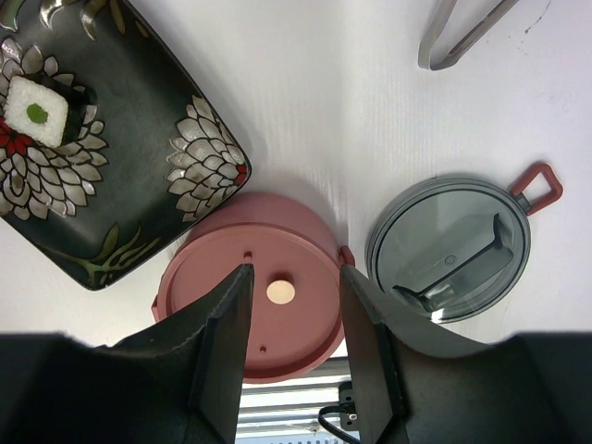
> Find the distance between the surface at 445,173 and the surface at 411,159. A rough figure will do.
33 mm.
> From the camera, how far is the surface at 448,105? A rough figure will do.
281 mm.
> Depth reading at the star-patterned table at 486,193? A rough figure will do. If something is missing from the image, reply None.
None
